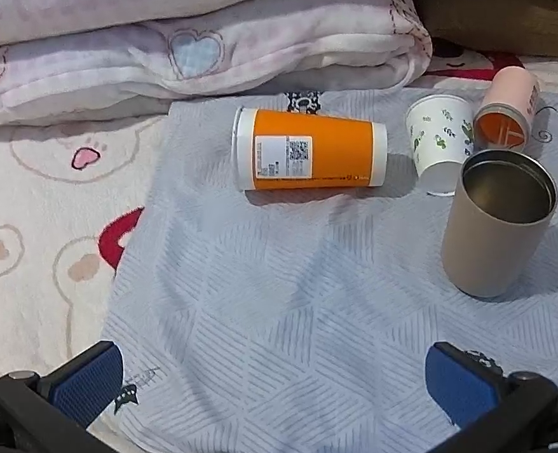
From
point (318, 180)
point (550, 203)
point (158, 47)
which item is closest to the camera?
point (550, 203)

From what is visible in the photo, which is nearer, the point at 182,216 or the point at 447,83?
the point at 182,216

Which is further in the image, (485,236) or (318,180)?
(318,180)

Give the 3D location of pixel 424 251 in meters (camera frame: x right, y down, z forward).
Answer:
(0.127, 0.021, 0.401)

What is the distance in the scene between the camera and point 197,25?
51.7cm

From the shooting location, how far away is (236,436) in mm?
314

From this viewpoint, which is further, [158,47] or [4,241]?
[158,47]

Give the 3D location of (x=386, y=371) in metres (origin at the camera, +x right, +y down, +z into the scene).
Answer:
(0.080, 0.108, 0.334)

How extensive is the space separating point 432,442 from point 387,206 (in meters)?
0.220

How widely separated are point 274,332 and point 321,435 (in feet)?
0.298

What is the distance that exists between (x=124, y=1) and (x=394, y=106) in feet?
1.060

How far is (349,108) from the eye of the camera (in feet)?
1.696

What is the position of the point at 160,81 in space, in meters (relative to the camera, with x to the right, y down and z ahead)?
(-0.141, -0.174, 0.535)

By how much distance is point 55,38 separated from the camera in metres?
0.498

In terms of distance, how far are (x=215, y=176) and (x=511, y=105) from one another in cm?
31.2

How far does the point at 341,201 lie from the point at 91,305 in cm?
25.6

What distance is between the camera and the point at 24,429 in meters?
0.071

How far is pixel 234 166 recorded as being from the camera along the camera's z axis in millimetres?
411

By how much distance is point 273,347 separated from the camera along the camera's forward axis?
35.5 centimetres

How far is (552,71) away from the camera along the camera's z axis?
22.86 inches

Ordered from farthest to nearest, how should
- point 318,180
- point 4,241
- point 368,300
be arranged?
point 4,241 → point 318,180 → point 368,300

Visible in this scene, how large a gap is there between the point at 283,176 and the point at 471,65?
1.247 ft

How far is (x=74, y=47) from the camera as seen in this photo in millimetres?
501
